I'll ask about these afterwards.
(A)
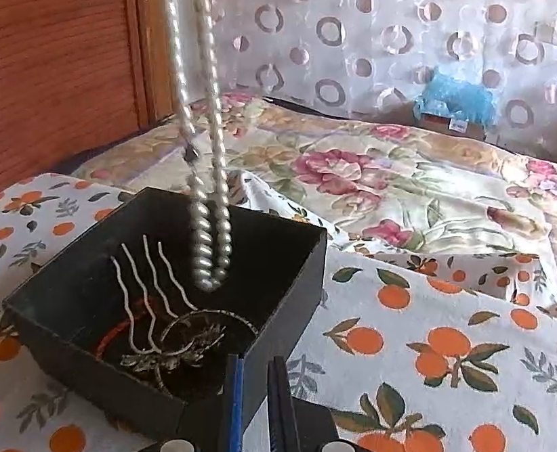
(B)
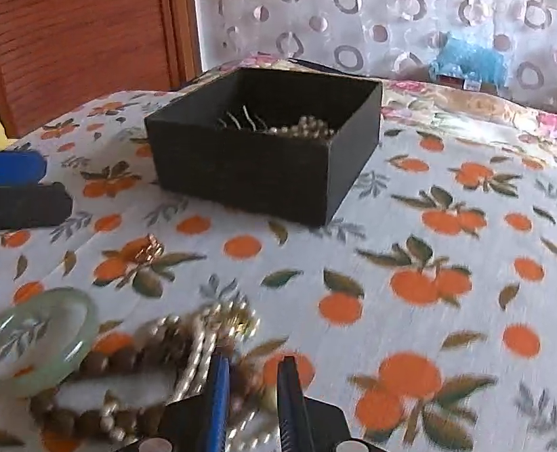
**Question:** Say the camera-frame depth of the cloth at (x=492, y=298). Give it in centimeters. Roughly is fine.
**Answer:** The cloth at (x=492, y=298) sits about 20 centimeters away.

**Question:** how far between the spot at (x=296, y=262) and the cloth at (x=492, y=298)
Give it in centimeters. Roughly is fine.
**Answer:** The distance is about 11 centimeters.

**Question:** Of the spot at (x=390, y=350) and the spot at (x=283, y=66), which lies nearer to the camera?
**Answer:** I'd say the spot at (x=390, y=350).

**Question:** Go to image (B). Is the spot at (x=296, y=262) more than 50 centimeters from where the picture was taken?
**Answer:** no

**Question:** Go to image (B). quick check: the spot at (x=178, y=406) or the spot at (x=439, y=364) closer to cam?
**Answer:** The spot at (x=178, y=406) is closer to the camera.

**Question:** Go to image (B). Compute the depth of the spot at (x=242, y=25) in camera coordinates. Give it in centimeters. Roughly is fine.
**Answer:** 217 centimeters.

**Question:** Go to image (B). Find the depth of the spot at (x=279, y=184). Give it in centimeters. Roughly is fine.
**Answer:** Looks like 24 centimeters.

